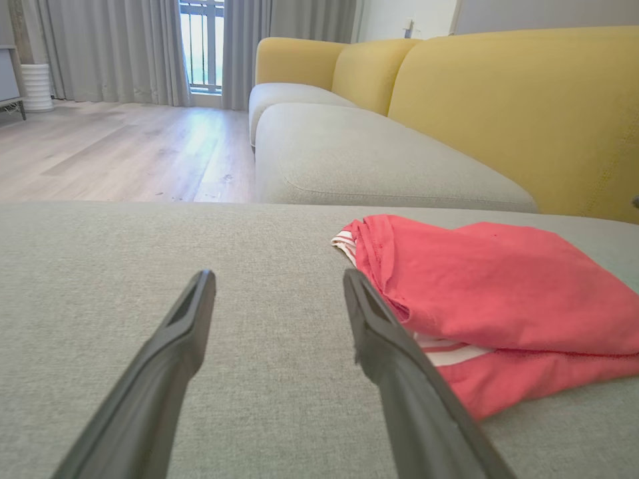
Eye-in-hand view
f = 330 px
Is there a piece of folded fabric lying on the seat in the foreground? Yes, a piece of folded fabric is lying on the seat.
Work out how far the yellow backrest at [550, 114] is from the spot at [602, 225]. approx. 36.6 cm
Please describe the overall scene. The photo shows an indoor living space viewed from just above a large upholstered sofa, with two dark gripper fingers in the foreground. A folded piece of cloth rests on the seat to the right. Beyond the sofa are a wood-look floor, long curtains and a narrow view of a window with railings.
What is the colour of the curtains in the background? Grey.
